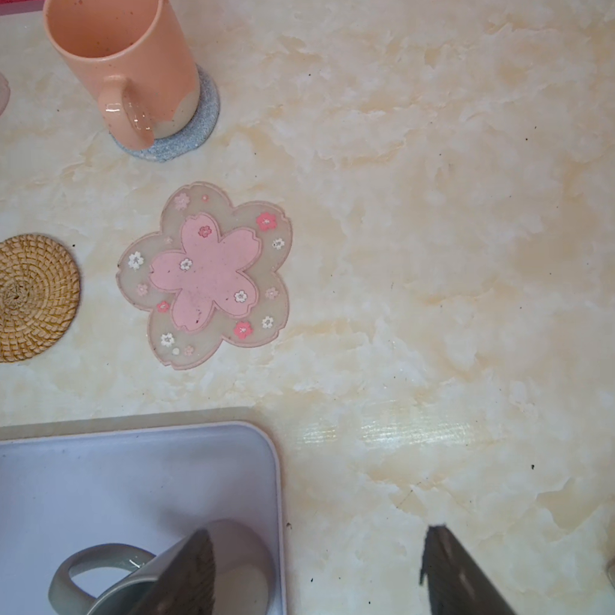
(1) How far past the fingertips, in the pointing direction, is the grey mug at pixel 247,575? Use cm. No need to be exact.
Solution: 10 centimetres.
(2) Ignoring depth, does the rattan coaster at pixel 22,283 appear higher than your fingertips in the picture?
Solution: Yes.
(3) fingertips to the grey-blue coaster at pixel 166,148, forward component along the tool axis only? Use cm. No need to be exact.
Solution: 34 centimetres.
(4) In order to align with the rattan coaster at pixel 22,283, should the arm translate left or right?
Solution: Left.
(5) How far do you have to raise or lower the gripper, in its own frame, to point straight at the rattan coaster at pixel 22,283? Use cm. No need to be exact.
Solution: 4 centimetres down.
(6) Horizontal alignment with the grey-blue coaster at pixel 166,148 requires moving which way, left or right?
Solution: Left.
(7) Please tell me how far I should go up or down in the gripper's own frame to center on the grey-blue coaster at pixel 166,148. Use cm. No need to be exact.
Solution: 5 centimetres up.
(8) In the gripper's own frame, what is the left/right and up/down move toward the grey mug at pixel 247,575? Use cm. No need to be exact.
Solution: 4 centimetres left, then 16 centimetres down.
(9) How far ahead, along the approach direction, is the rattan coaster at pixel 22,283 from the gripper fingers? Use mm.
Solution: 270 millimetres.
